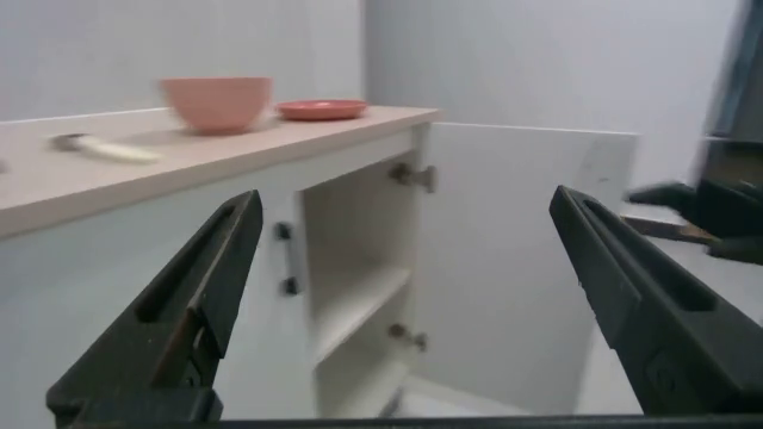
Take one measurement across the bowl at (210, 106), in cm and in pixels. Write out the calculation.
True size ≈ 12.2 cm
Edges: (171, 106), (266, 106)
Size in the image = 266 − 171 = 95 px
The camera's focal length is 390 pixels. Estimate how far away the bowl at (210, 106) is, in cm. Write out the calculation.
Distance from the camera = focal length × true size / size in the image = 390 × 12.2 / 95 = 50.1 cm
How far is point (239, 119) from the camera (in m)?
0.542
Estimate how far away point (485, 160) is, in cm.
79.5
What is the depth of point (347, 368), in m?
1.055
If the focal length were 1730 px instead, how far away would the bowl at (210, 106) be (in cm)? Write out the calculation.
Distance from the camera = focal length × true size / size in the image = 1730 × 12.2 / 95 = 222.2 cm
